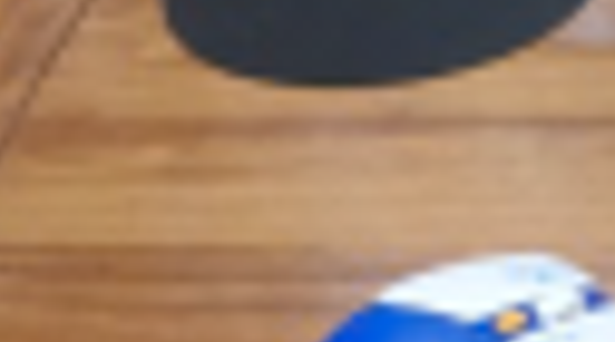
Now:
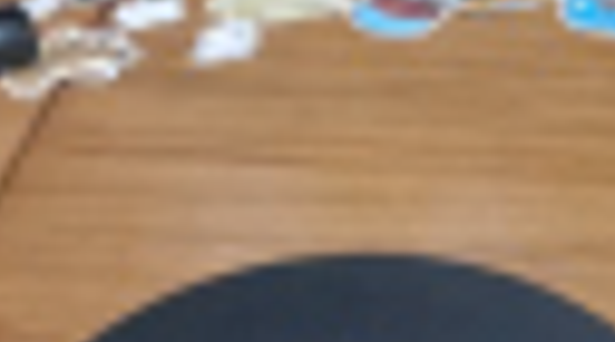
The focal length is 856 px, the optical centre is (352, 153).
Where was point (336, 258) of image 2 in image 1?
out of view
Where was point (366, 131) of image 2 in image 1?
out of view
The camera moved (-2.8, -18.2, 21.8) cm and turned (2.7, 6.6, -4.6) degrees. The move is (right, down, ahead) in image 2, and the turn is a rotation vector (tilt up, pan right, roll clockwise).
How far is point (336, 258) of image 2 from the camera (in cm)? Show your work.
In image 1: out of view, so can't triangulate
Depth by eye: about 27.9 cm
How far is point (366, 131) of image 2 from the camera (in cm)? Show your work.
In image 1: out of view, so can't triangulate
Depth by eye: about 33.7 cm
